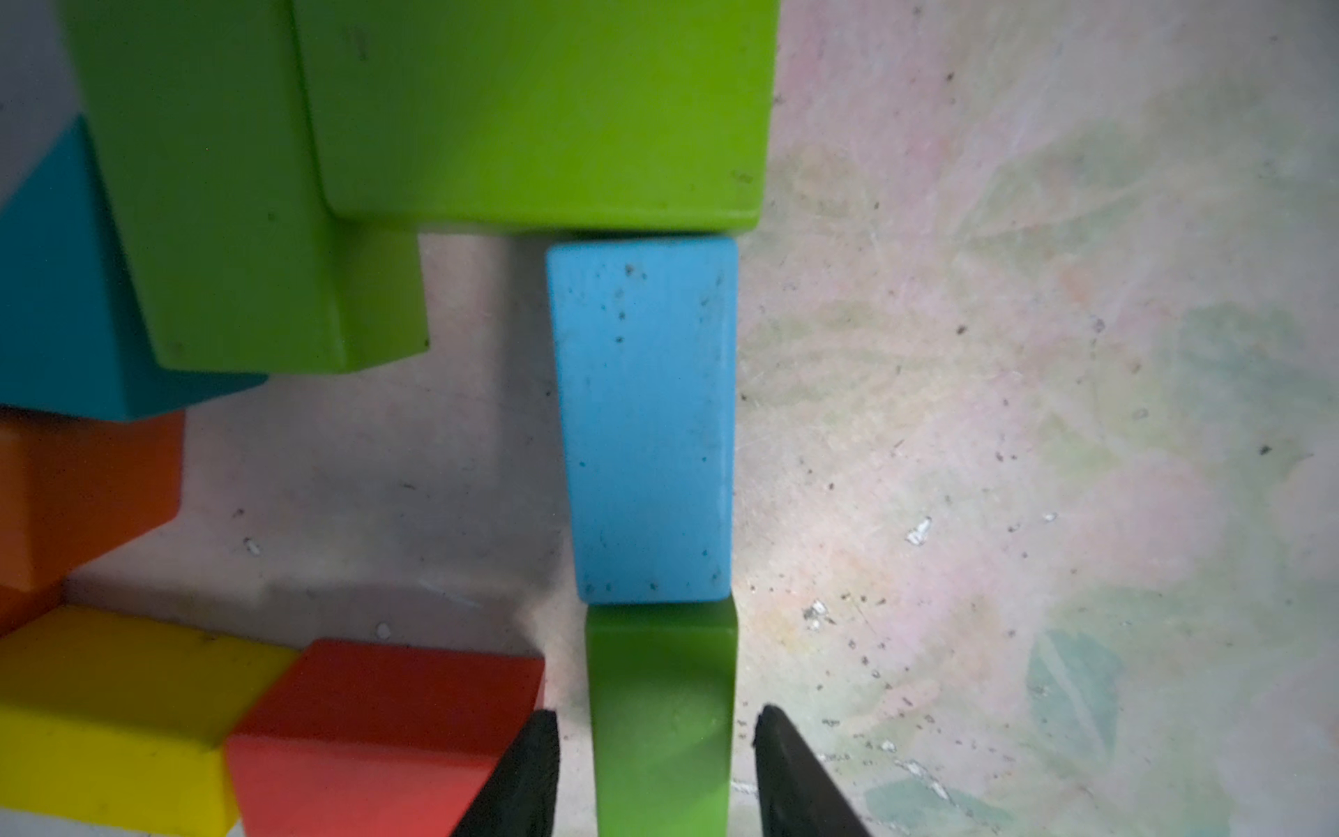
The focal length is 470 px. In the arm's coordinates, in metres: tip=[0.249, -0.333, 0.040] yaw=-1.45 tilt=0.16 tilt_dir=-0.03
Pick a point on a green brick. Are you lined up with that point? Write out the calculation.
Green brick: pixel (660, 716)
Spot straight below the gripper: (658, 705)
Error right in the image: about 0.000 m
Error up in the image: about 0.002 m
Image right, in the arm's axes = (cos(yaw), sin(yaw)) = (cos(-1.45), sin(-1.45)) = (0.121, -0.993)
Image up, in the arm's axes = (-sin(yaw), cos(yaw)) = (0.993, 0.121)
Move = error right * image right + error up * image up = 0.000 * (0.121, -0.993) + 0.002 * (0.993, 0.121) = (0.002, 0.000) m
New position = tip + move = (0.249, -0.333) + (0.002, 0.000) = (0.251, -0.333) m
Distance to move = sqrt(0.002^2 + 0.000^2) = 0.002 m
Lined up (within 0.02 m)? 0.002 < 0.02, so yes
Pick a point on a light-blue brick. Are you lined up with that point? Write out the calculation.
Light-blue brick: pixel (646, 420)
Spot straight below the gripper: (658, 705)
Error right in the image: about -0.002 m
Error up in the image: about 0.058 m
Image right, in the arm's axes = (cos(yaw), sin(yaw)) = (cos(-1.45), sin(-1.45)) = (0.121, -0.993)
Image up, in the arm's axes = (-sin(yaw), cos(yaw)) = (0.993, 0.121)
Move = error right * image right + error up * image up = -0.002 * (0.121, -0.993) + 0.058 * (0.993, 0.121) = (0.057, 0.009) m
New position = tip + move = (0.249, -0.333) + (0.057, 0.009) = (0.306, -0.324) m
Distance to move = sqrt(0.057^2 + 0.009^2) = 0.058 m
Lined up (within 0.02 m)? 0.058 >= 0.02, so no
